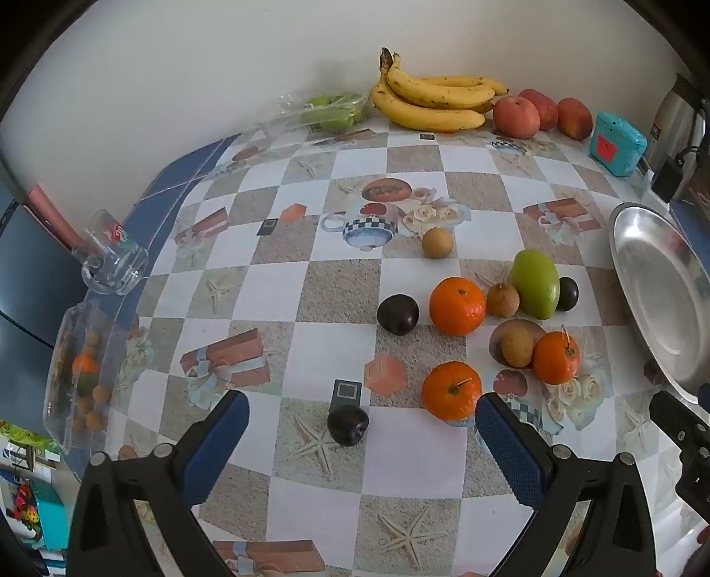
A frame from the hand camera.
depth reading for pixel (378, 141) (cm): 32.1
direct distance pixel (349, 171)–pixel (378, 141) (cm): 7.9
distance pixel (329, 369) to pixel (285, 323) (cm): 5.7
distance from pixel (492, 399) to pixel (299, 117) (cm): 43.6
pixel (299, 117) distance from viewpoint (cm): 33.5
less depth (pixel (492, 399) vs pixel (349, 171)): pixel (492, 399)
